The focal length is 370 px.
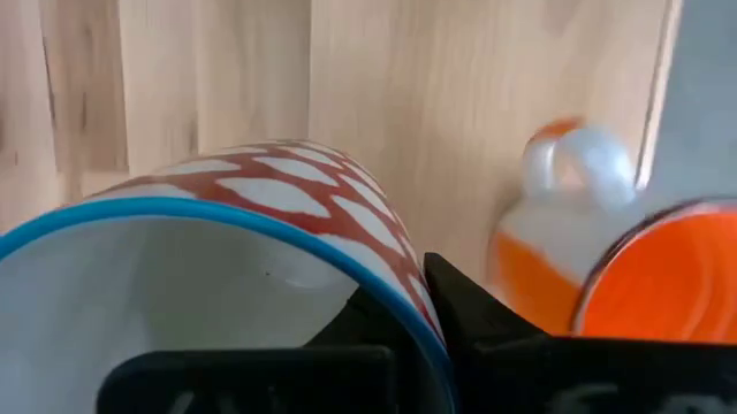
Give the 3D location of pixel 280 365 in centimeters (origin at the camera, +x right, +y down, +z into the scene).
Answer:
(-0.9, 1.5, 3.4)

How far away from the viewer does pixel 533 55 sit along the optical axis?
0.203 meters

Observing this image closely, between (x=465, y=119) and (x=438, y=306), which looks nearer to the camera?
(x=438, y=306)

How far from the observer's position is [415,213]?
0.215 meters

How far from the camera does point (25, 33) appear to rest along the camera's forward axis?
0.219 m

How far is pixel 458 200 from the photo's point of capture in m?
0.216

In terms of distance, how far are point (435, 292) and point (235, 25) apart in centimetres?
22.1

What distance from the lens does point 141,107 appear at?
0.762 ft

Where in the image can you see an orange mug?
[541,282]

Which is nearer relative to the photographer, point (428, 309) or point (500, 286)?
point (428, 309)

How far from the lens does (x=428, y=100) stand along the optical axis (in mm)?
204

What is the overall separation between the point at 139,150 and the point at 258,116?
79mm

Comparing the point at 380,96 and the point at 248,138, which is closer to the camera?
the point at 380,96

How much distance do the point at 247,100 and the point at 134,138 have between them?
0.248 ft

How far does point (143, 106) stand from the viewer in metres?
0.232

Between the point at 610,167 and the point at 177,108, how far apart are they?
23.7 centimetres

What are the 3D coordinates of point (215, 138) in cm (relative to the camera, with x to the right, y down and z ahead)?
(-10.3, -4.5, 24.0)

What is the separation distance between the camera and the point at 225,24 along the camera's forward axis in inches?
8.97
